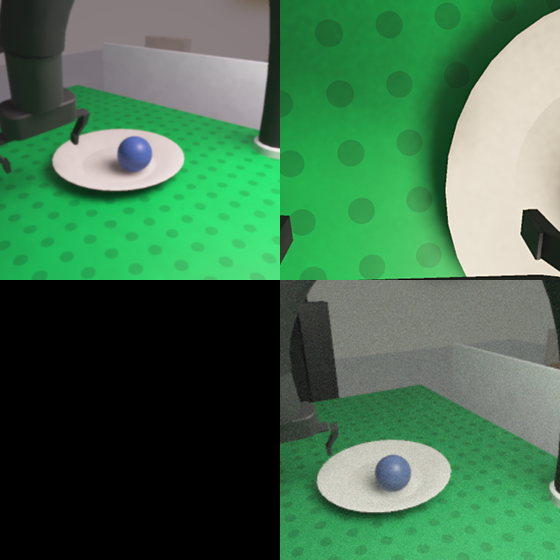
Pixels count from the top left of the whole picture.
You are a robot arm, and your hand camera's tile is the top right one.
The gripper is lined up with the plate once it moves 109mm to the right and 18mm up.
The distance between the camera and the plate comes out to 237mm.
